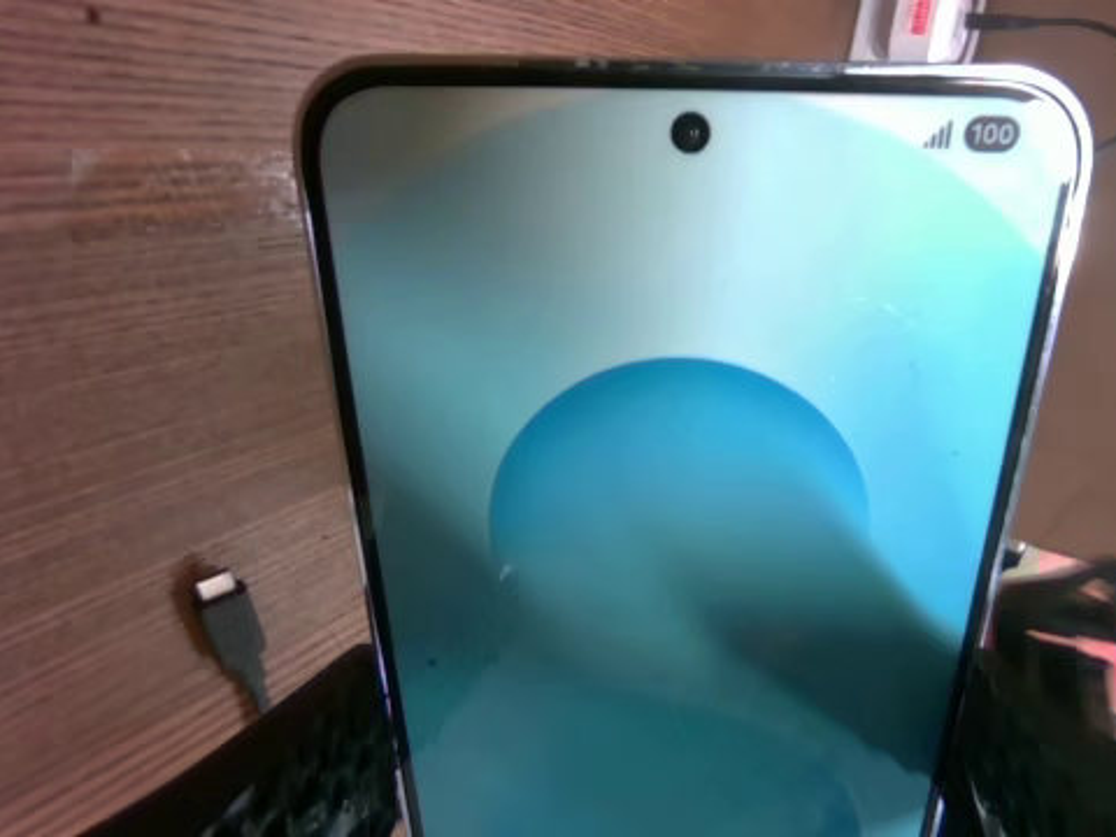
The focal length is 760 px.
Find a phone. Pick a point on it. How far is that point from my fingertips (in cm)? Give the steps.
Where the fingertips would meet: at (661, 687), depth ≈ 9.5 cm
Phone: at (691, 277), depth ≈ 6.9 cm
Forward = object depth - fingertip depth = 6.9 - 9.5 = -2.6 cm
Right of the fingertips ≈ 0.3 cm
Down from the fingertips ≈ -4.7 cm
Total distance = sqrt(forward^2 + right^2 + down^2) = sqrt((-2.6)^2 + 0.3^2 + (-4.7)^2) = 5.4 cm
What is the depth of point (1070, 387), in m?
0.81
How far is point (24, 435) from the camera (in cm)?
14.4
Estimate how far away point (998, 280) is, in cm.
6.9
